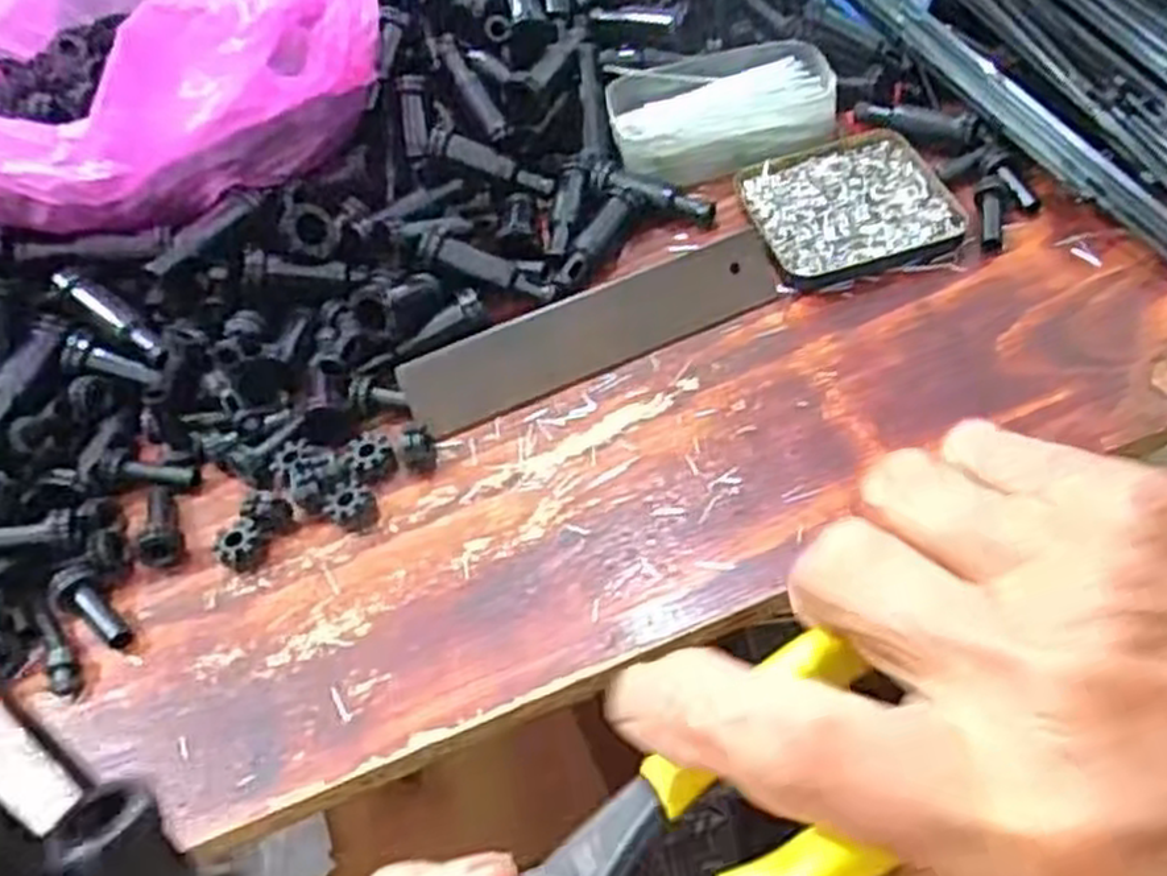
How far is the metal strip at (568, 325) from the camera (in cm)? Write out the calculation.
Edges: (407, 407), (768, 258)
Actual span ≈ 18.0 cm
Span in pixels = sqrt((768 - 407)^2 + (407 - 258)^2) = 391 px
Focal length ≈ 1000 px
Depth = focal length * actual span / span in pixels = 1000 * 18.0 / 391 = 46.0 cm
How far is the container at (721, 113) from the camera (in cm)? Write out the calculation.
Edges: (613, 140), (837, 84)
Actual span ≈ 12.5 cm
Span in pixels = sqrt((837 - 613)^2 + (140 - 84)^2) = 231 px
Depth = focal length * actual span / span in pixels = 1000 * 12.5 / 231 = 54.1 cm
